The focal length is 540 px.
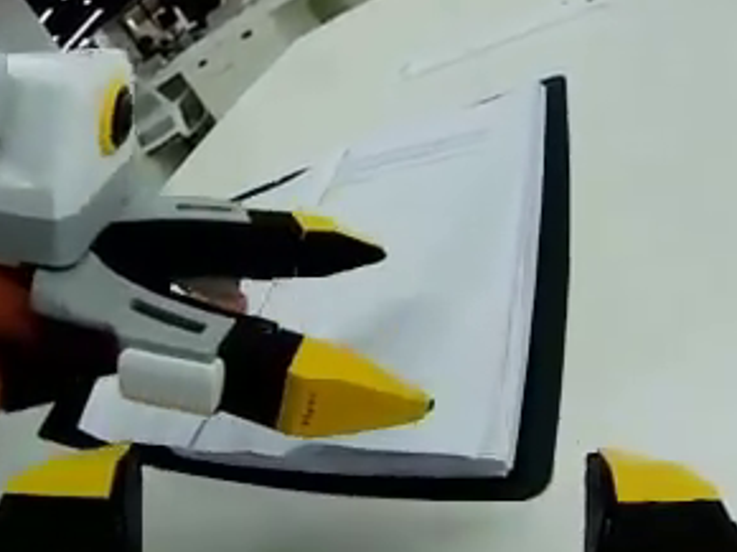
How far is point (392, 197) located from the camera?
37.2 cm

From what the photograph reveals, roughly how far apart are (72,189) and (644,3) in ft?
1.565

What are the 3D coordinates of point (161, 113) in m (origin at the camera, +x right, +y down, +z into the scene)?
(-1.333, -1.030, 3.160)

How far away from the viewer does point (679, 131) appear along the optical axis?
0.871 ft

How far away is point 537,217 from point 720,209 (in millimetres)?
100

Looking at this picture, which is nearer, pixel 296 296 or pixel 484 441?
pixel 484 441

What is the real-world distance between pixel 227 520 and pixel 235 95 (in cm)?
291.5

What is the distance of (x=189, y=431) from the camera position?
30.7 cm

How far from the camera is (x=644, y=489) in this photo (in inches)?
2.93

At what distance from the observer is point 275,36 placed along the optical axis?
99.72 inches

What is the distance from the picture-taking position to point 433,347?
24.8cm

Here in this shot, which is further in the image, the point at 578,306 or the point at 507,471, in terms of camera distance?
the point at 578,306

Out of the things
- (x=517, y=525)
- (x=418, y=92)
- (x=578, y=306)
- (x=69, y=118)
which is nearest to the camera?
(x=69, y=118)

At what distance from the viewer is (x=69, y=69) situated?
14.0cm

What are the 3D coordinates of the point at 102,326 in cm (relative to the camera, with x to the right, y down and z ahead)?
(-8.1, 1.7, 15.0)

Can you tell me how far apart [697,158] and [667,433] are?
0.513 ft

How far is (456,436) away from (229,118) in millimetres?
869

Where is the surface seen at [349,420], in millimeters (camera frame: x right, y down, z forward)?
(-6, 46, 167)

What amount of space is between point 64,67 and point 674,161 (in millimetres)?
286

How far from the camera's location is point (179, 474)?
11.79 inches

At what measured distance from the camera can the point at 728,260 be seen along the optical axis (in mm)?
196

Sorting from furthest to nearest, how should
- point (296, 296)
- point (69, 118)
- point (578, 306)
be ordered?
1. point (296, 296)
2. point (578, 306)
3. point (69, 118)
